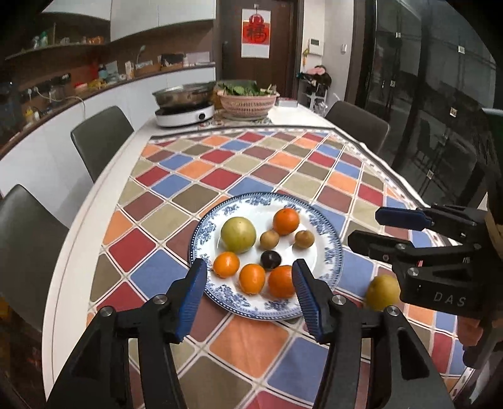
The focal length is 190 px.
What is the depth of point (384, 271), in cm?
24.2
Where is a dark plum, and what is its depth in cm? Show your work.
Pixel: (270, 260)
Edges: (260, 259), (281, 259)
Size in the image = 281 - 260 = 21 px
Actual size ≈ 2.6 cm
Distance = focal length * actual size / size in the image = 190 * 2.6 / 21 = 23.5 cm
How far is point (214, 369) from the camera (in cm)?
15.7
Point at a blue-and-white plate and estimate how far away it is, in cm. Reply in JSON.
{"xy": [327, 226], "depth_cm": 29.0}
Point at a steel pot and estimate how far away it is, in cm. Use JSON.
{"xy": [184, 96], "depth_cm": 57.1}
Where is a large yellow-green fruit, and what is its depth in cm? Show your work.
Pixel: (237, 234)
Edges: (229, 218), (247, 250)
Size in the image = sqrt((247 - 229)^2 + (250 - 218)^2) = 37 px
Actual size ≈ 4.7 cm
Distance = focal length * actual size / size in the image = 190 * 4.7 / 37 = 24.1 cm
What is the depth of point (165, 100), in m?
0.59
